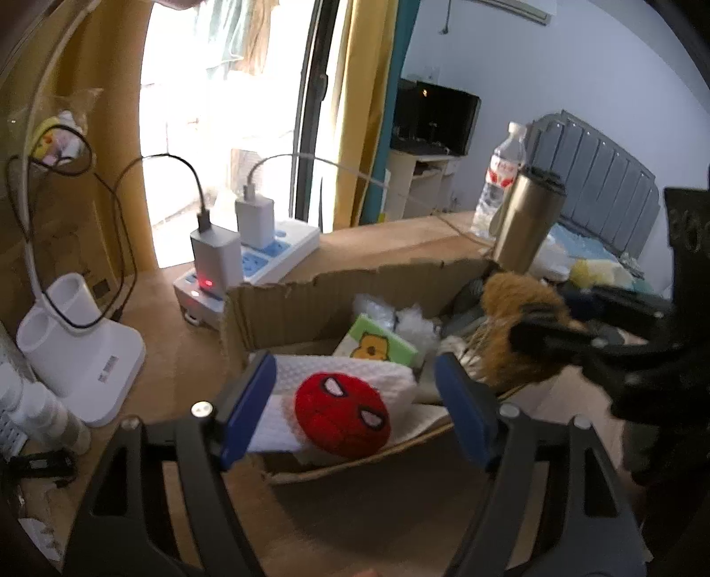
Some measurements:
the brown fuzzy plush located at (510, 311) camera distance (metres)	0.135
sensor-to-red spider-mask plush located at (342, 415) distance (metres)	0.114
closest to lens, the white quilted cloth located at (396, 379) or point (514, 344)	point (514, 344)
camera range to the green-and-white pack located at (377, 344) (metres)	0.171
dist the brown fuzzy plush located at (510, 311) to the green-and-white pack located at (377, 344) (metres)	0.085
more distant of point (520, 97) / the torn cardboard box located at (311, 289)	point (520, 97)
